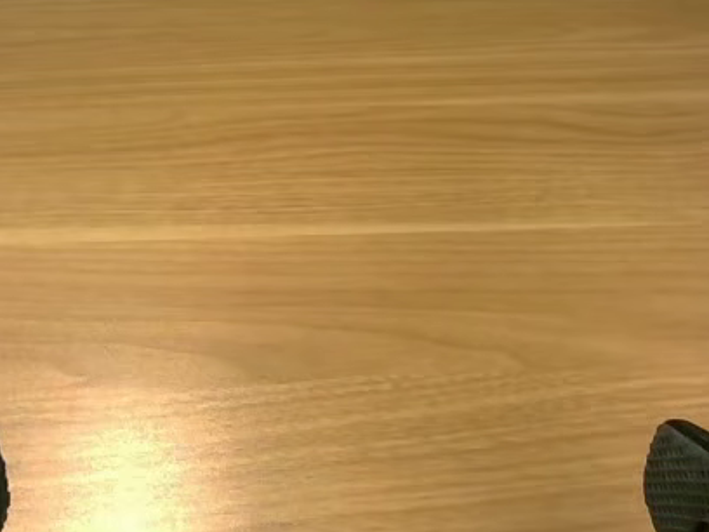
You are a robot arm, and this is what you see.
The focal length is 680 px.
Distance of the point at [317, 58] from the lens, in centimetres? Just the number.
42.4
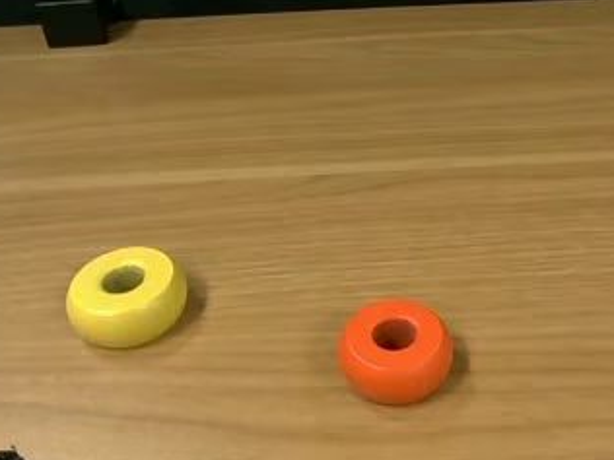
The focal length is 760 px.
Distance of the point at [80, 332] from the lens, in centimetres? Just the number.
33.6
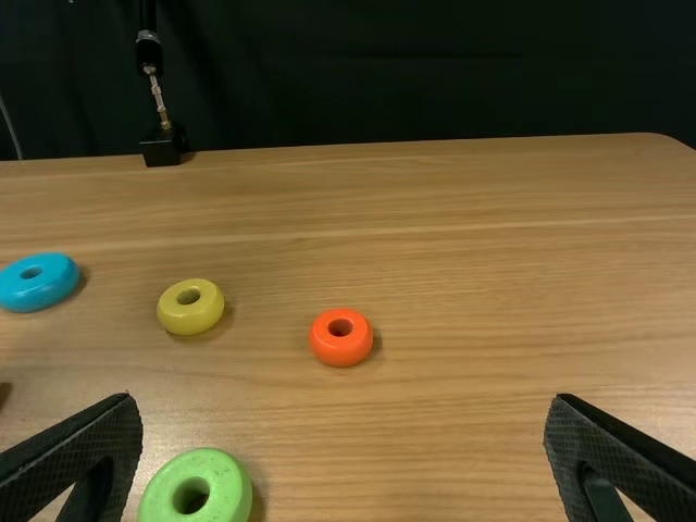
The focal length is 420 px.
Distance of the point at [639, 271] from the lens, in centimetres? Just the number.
35.4
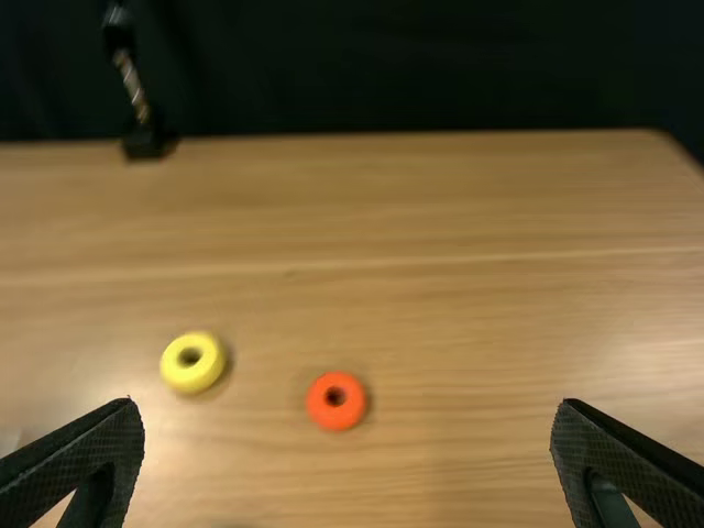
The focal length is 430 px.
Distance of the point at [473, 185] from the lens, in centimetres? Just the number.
51.1
